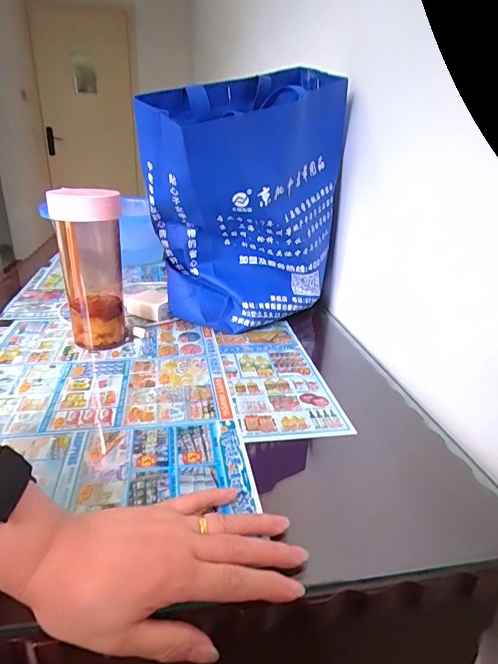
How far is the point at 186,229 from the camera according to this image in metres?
0.61

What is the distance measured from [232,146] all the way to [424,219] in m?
0.39

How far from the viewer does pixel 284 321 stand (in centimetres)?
67.4

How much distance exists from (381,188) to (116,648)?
2.241ft

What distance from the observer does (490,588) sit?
30.5 centimetres

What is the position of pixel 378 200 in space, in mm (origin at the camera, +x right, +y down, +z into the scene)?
(215, -219, 707)

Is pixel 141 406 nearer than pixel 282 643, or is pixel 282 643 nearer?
pixel 282 643

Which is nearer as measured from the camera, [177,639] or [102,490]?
[177,639]

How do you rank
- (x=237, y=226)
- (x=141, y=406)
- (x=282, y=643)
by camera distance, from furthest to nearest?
(x=237, y=226) → (x=141, y=406) → (x=282, y=643)

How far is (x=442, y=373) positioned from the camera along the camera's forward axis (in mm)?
802

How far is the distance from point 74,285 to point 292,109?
365 mm

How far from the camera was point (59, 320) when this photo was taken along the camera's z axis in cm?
64.3

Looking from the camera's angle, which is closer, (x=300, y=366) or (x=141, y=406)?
(x=141, y=406)

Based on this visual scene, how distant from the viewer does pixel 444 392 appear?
2.642ft

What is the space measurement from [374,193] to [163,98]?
361mm

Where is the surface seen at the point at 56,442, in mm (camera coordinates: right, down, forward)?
(-175, 101, 387)

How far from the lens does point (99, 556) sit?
23.9cm

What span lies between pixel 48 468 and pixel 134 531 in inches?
5.53

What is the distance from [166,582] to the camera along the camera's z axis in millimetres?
236

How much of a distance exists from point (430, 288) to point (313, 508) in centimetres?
45.2

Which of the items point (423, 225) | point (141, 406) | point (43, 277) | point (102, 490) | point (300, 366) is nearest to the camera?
point (102, 490)

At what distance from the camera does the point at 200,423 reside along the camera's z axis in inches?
16.45

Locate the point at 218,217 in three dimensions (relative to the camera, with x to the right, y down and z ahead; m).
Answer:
(-0.040, -0.153, 0.568)
